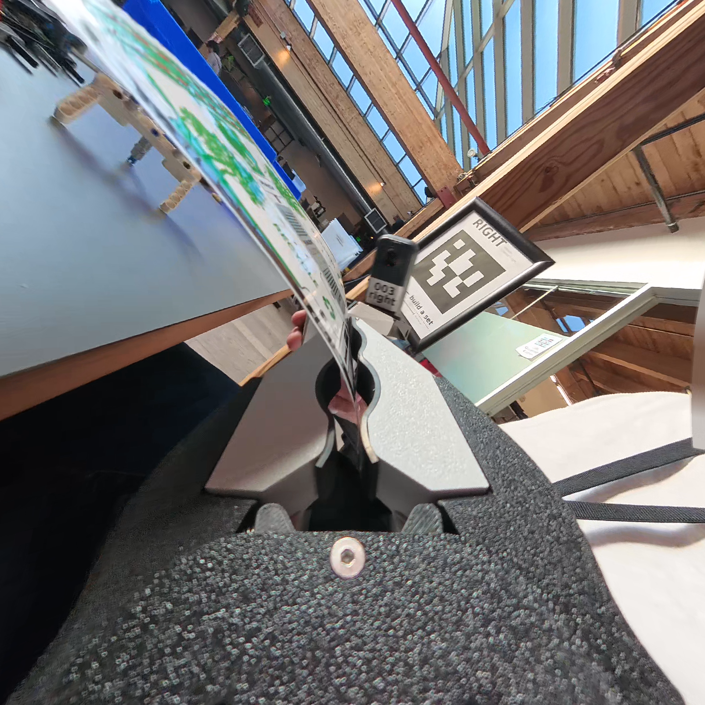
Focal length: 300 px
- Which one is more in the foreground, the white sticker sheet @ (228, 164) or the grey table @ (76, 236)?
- the white sticker sheet
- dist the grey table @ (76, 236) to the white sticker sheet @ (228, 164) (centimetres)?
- 9 cm
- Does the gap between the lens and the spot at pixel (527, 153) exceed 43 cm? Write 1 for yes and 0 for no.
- 1
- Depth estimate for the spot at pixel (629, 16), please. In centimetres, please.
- 280 cm
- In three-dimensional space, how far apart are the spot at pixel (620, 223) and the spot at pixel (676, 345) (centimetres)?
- 163 cm
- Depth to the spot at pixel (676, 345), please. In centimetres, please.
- 337 cm
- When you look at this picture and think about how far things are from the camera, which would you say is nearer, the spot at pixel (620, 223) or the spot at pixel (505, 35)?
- the spot at pixel (620, 223)
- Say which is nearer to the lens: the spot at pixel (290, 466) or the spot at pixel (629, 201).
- the spot at pixel (290, 466)
